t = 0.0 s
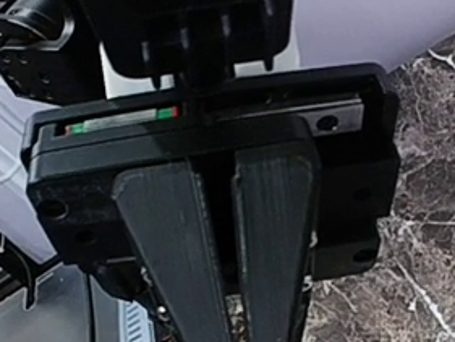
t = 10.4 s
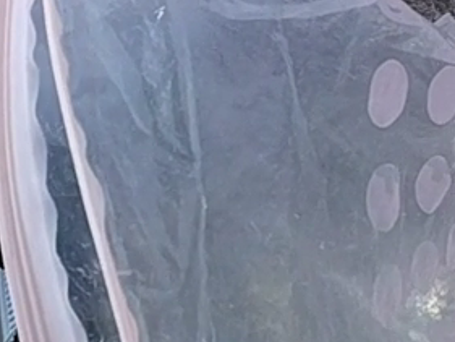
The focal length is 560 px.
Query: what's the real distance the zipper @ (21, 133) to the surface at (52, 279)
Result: Measured point to point, the zipper @ (21, 133) and the surface at (52, 279) are 2.8 cm apart.
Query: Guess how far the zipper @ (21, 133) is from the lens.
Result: The scene depth at the zipper @ (21, 133) is 10.1 cm.
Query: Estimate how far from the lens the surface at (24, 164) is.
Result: The camera sees the surface at (24, 164) at a depth of 10.1 cm.
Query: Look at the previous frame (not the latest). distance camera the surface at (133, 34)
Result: Seen from the camera, the surface at (133, 34) lies at a depth of 9.3 cm.
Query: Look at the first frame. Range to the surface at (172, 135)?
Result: The surface at (172, 135) is at a depth of 13.2 cm.
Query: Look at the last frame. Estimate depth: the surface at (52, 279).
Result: The surface at (52, 279) appears at a camera distance of 9.8 cm.
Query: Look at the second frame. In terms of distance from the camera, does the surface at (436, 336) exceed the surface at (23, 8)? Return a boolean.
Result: true
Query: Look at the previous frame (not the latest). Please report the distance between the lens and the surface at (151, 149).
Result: The distance between the lens and the surface at (151, 149) is 12.9 cm.
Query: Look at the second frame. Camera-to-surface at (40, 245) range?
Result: The surface at (40, 245) lies at roughly 9.9 cm from the camera.
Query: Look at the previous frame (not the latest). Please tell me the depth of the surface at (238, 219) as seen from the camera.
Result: The picture puts the surface at (238, 219) at a depth of 12.1 cm.
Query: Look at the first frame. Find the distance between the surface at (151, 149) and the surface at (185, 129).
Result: Measured point to point, the surface at (151, 149) and the surface at (185, 129) are 1.0 cm apart.
